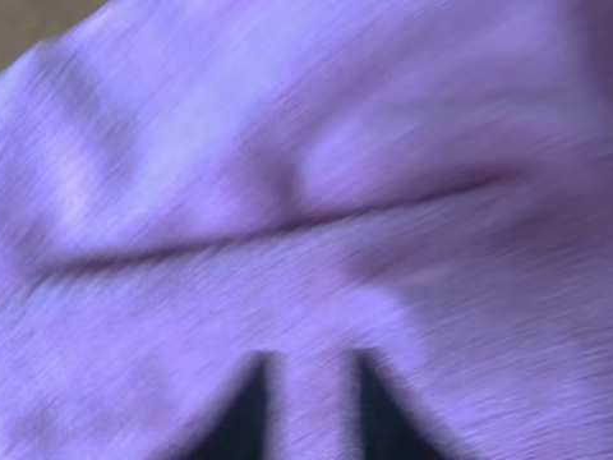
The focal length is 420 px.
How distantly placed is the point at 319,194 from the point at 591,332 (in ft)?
0.308

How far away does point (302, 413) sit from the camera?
0.143m

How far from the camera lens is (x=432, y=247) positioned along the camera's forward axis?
13.0cm

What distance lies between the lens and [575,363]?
0.416 feet

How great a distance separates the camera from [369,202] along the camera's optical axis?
0.131m

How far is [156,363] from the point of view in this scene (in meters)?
0.152

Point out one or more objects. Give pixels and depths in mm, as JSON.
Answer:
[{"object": "cloth", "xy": [286, 166], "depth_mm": 135}]

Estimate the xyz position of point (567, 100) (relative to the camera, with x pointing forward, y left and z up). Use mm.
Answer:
(120, -77, 38)

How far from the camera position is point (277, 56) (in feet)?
0.434

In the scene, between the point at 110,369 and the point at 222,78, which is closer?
the point at 222,78

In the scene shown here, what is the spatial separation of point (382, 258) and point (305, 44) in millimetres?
72

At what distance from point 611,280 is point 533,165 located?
43mm

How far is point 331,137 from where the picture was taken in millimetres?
132

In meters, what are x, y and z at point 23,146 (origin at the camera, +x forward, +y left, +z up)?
(0.159, 0.109, 0.032)

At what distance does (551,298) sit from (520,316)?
0.035 feet

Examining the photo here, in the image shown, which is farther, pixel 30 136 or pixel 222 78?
pixel 30 136

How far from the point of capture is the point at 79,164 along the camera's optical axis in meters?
0.156
